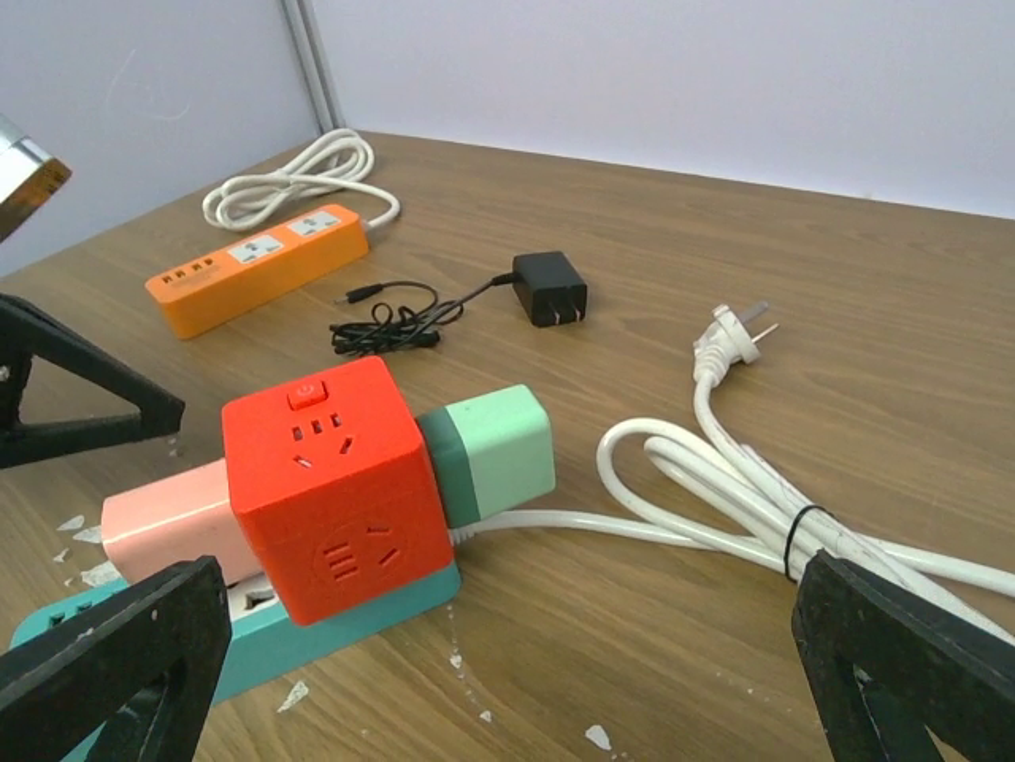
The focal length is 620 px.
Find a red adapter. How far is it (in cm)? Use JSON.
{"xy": [333, 484], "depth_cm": 18.3}
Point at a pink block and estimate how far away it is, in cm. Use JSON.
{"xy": [175, 519], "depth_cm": 19.7}
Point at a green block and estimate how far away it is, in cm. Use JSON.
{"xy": [492, 440], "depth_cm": 21.4}
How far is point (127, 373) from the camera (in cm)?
25.0
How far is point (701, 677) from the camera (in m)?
0.21
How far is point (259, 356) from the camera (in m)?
0.40
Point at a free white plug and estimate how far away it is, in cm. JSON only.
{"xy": [727, 345], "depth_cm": 31.8}
